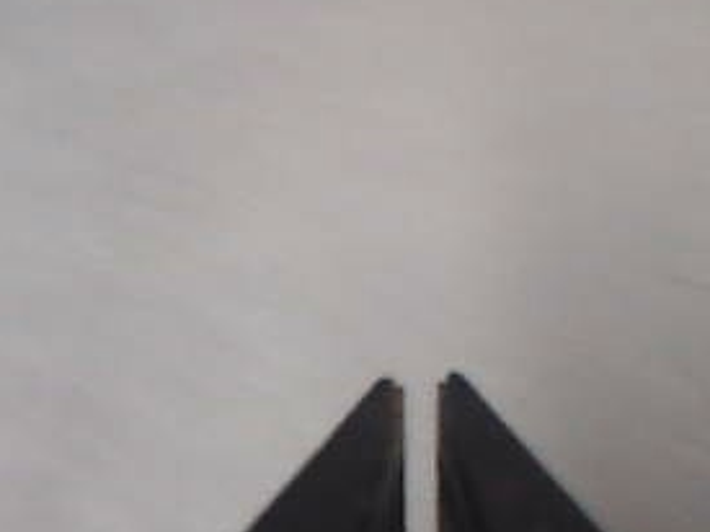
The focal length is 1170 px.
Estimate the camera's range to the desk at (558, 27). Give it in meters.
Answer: Roughly 0.497 meters.
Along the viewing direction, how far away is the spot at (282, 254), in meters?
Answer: Roughly 0.467 meters.
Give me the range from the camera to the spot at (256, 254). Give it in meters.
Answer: Roughly 0.471 meters.
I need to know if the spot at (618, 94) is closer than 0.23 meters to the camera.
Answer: No.
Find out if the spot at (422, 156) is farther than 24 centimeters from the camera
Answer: Yes.
